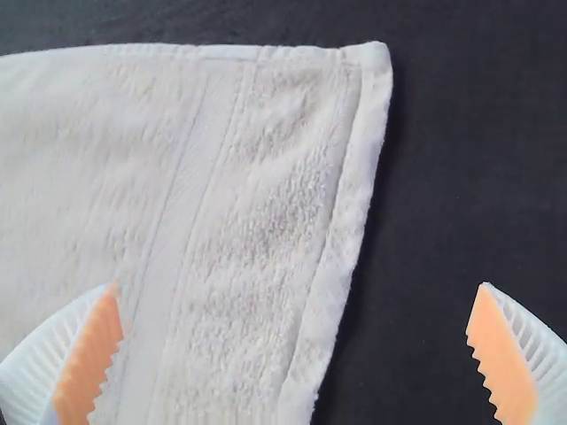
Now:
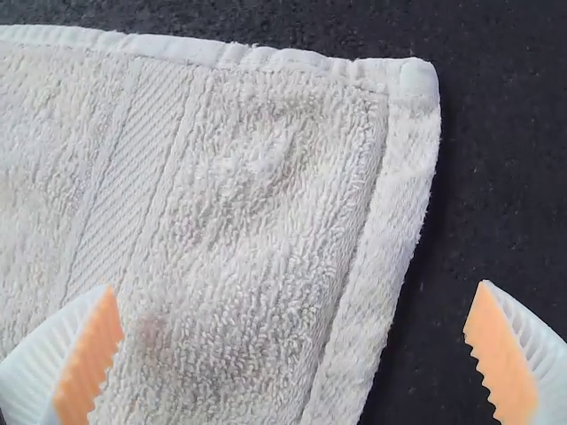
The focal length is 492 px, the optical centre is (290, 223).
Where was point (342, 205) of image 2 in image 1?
[336, 127]
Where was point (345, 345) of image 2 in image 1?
[344, 208]
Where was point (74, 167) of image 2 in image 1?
[170, 128]
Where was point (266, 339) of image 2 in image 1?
[296, 207]
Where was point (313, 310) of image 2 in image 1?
[323, 187]
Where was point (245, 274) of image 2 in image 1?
[282, 171]
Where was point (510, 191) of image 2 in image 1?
[444, 109]
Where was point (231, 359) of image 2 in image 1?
[275, 223]
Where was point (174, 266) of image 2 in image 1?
[240, 173]
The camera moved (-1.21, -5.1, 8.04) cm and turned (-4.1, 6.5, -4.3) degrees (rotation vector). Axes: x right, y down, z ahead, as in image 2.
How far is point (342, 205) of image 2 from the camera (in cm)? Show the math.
Match in image 1: (336, 127)
Lens distortion: small
Without the rotation = (336, 127) rotated by (4.1, -6.5, 4.3) degrees = (289, 92)
Shift in y = 92 − 205 = -113 px
Pixels from centre = 92 − 223 = -131 px
Depth = (focal length × move down − pixels from centre × move ahead) ÷ shift = (492 × (-5.1) − (-131) × 8.04) ÷ (-113) = (-2509.2 − (-1053.24)) ÷ (-113) = -1455.96 ÷ (-113) = 12.9 cm
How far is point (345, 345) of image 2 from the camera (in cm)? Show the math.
Match in image 1: (344, 208)
Lens distortion: small
Without the rotation = (344, 208) rotated by (4.1, -6.5, 4.3) degrees = (290, 175)
Shift in y = 175 − 345 = -170 px
Pixels from centre = 175 − 223 = -48 px
Depth = (focal length × move down − pixels from centre × move ahead) ÷ shift = (492 × (-5.1) − (-48) × 8.04) ÷ (-170) = (-2509.2 − (-385.92)) ÷ (-170) = -2123.28 ÷ (-170) = 12.5 cm
